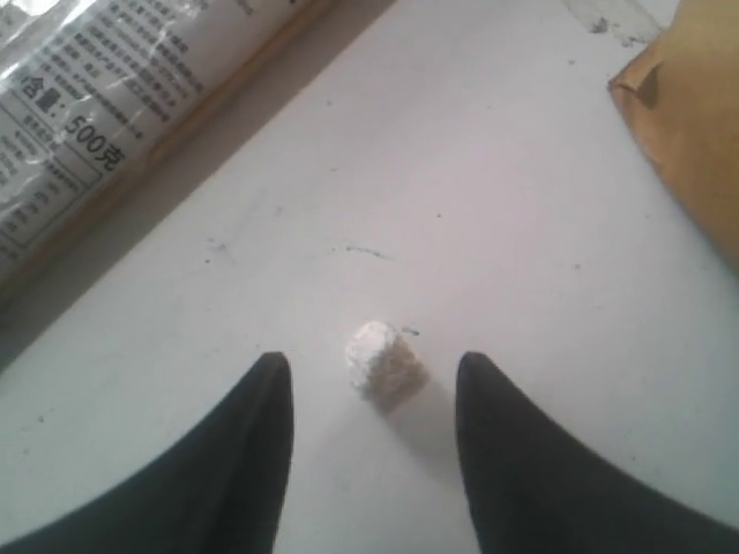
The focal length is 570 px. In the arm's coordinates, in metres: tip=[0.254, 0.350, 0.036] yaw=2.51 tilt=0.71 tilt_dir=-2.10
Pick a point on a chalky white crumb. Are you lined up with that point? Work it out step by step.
Chalky white crumb: at (386, 361)
Where the gripper would land if it went straight down: (380, 421)
Gap right in the image ≈ 0.001 m
Gap up in the image ≈ 0.013 m
Image right, in the arm's axes = (cos(yaw), sin(yaw)) = (cos(2.51), sin(2.51)) = (-0.807, 0.590)
Image up, in the arm's axes = (-sin(yaw), cos(yaw)) = (-0.590, -0.807)
Move = gap right × image right + gap up × image up = 0.001 × (-0.807, 0.590) + 0.013 × (-0.590, -0.807) = (-0.008, -0.010) m
Target = tip + move = (0.254, 0.350) + (-0.008, -0.010) = (0.246, 0.340) m
Length of the move = √((-0.008)² + (-0.010)²) = 0.013 m
Lined up (within 0.02 m)? 0.013 < 0.02, so yes
